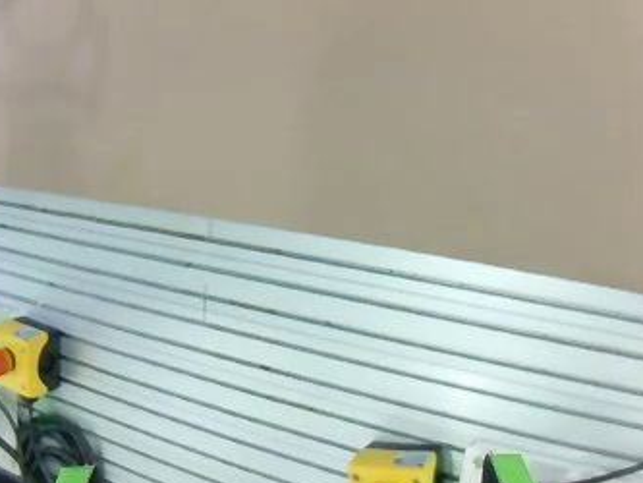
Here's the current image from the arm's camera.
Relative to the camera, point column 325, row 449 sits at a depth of 68 cm.
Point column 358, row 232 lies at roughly 48 cm from the camera.
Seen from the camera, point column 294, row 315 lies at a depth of 67 cm.
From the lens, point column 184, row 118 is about 53 cm away.
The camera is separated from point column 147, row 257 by 74 cm.
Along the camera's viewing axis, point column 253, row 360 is 70 cm out.
